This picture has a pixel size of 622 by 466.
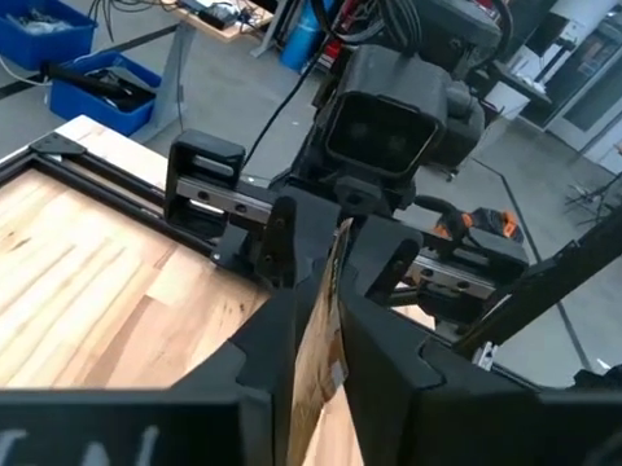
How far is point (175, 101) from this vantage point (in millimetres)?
2152

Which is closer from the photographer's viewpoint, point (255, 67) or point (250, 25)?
point (250, 25)

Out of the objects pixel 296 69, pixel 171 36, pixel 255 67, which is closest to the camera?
pixel 171 36

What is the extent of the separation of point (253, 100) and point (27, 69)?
1563mm

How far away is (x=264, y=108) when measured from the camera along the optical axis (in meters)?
3.258

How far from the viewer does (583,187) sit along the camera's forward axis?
530.0 centimetres

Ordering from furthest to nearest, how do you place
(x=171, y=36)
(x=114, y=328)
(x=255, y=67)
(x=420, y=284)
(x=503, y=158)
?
(x=503, y=158) → (x=255, y=67) → (x=171, y=36) → (x=114, y=328) → (x=420, y=284)

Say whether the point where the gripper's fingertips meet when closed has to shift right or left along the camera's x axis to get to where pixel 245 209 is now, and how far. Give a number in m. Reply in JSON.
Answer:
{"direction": "left", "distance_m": 0.037}

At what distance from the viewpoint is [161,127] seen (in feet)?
7.256

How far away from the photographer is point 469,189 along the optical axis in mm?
3996

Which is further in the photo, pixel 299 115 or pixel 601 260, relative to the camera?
pixel 299 115

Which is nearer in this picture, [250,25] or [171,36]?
[250,25]

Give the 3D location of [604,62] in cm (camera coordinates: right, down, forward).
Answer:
(333.1, -194.3, 503.2)

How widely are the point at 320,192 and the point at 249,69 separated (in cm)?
378.6

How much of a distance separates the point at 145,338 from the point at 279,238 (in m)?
0.363

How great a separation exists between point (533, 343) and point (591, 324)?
899mm

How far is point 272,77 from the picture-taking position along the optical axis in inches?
150.41

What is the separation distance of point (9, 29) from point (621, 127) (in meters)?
6.088

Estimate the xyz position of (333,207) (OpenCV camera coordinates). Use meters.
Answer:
(0.010, -0.012, 0.199)

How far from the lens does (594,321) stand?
3228 millimetres

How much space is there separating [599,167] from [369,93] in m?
6.278

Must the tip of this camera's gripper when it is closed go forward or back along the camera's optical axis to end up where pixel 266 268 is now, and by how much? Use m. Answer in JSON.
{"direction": "forward", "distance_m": 0.113}

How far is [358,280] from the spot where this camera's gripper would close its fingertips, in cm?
8.1

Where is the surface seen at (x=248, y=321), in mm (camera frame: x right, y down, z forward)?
(-13, 18, 83)

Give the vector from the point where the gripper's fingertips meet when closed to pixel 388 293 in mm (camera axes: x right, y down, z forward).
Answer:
(37, 10, 104)

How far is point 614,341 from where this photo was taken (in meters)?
3.152

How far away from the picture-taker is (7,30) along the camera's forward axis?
2031mm
